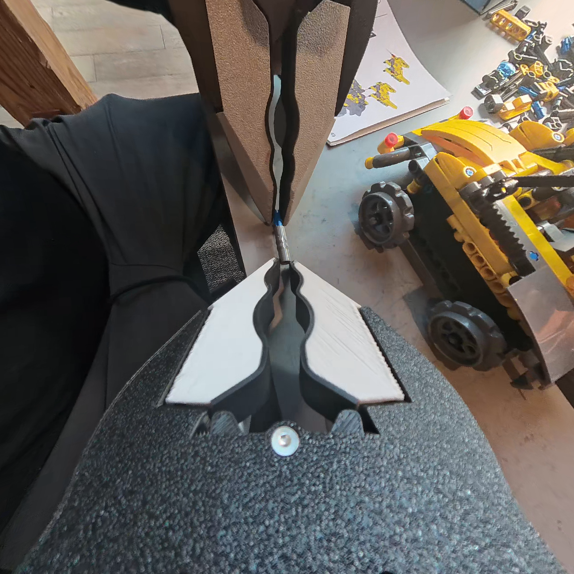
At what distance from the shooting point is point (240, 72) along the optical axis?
10.7 centimetres

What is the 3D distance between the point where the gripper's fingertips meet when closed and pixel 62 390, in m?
0.21

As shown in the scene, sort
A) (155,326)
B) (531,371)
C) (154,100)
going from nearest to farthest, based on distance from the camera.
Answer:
(531,371), (155,326), (154,100)

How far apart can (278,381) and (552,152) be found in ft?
0.63

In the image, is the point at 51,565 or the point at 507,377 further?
the point at 507,377

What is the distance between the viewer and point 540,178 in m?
0.10

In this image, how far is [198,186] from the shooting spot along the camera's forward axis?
1.043 ft

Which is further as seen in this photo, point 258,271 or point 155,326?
point 155,326

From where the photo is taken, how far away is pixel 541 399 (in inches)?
5.83

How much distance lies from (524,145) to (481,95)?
0.388 feet

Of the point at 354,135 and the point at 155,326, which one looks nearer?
the point at 354,135

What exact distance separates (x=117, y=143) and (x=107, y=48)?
1.29 m

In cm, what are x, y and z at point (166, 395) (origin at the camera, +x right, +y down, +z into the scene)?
(-3.2, 2.9, 6.4)

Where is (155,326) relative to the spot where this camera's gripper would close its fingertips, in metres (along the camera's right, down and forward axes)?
(-0.126, 0.052, 0.078)

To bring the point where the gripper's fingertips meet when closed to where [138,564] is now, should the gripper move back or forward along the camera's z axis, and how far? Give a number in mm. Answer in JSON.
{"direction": "back", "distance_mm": 116}

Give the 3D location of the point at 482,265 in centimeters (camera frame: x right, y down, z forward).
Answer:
(10.4, -1.1, 12.8)

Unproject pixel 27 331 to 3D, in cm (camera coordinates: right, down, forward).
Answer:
(-18.0, 3.1, 16.7)

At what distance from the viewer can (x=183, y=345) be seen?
3.13 inches

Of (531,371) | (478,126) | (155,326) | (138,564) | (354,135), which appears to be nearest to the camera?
(138,564)

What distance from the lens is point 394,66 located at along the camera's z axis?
0.699 ft

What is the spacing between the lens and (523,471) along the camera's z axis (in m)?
0.14

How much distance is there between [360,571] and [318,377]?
3.7 centimetres

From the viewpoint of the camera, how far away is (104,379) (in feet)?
0.68

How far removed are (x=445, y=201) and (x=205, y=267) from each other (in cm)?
80.4

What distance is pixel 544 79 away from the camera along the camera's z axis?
0.727ft

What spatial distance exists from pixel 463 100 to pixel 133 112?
366 mm

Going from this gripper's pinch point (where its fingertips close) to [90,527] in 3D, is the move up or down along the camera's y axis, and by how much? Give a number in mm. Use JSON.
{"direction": "down", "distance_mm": 54}
